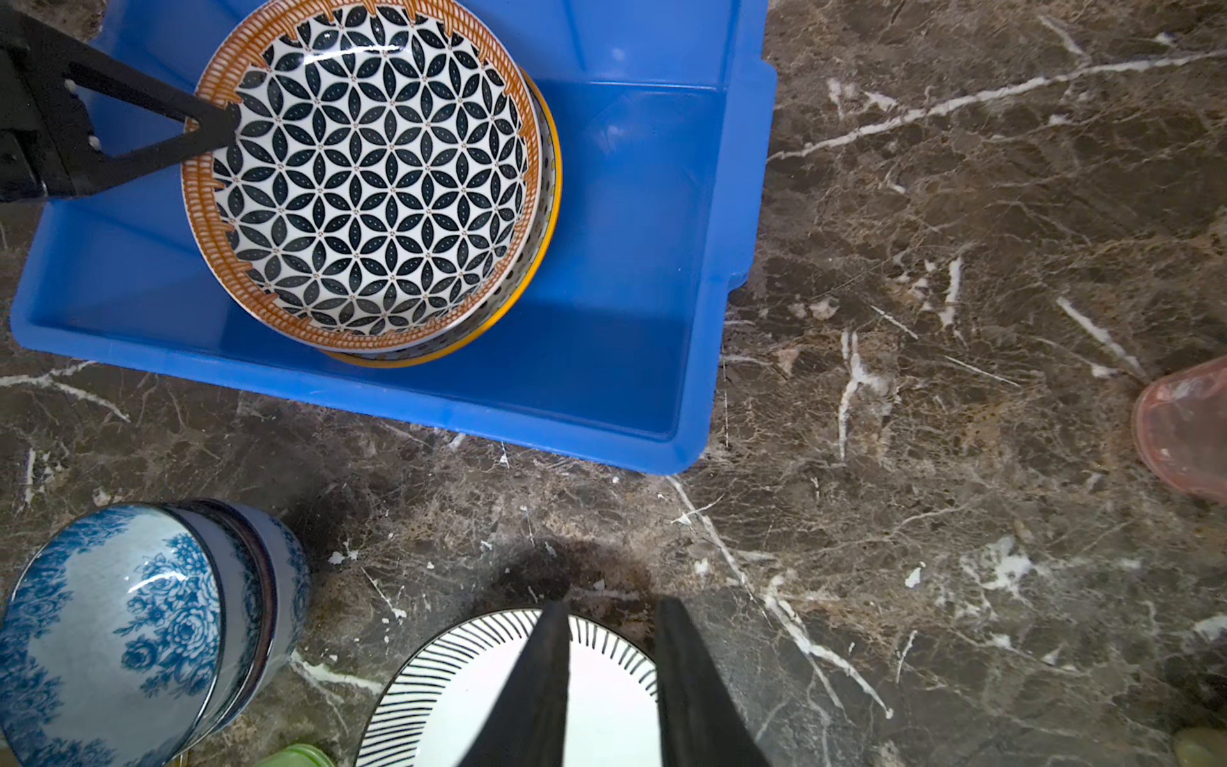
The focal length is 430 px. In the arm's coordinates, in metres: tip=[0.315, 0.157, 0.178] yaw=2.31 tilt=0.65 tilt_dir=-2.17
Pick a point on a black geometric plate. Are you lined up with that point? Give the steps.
Black geometric plate: pixel (362, 173)
Going straight down, the gripper lands at: (657, 517)
Offset right in the picture ≈ -0.174 m
Offset up in the picture ≈ 0.195 m
Picture right, in the arm's axes = (cos(yaw), sin(yaw)) = (cos(2.31), sin(2.31)) = (-0.674, 0.739)
Picture up, in the arm's axes = (-sin(yaw), cos(yaw)) = (-0.739, -0.674)
Move = offset right × picture right + offset up × picture up = -0.174 × (-0.674, 0.739) + 0.195 × (-0.739, -0.674) = (-0.027, -0.260) m
New position = tip + move = (0.315, 0.157) + (-0.027, -0.260) = (0.288, -0.103) m
Distance to move = √((-0.027)² + (-0.260)²) = 0.261 m
Lined up (within 0.02 m)? 0.261 ≥ 0.02, so no
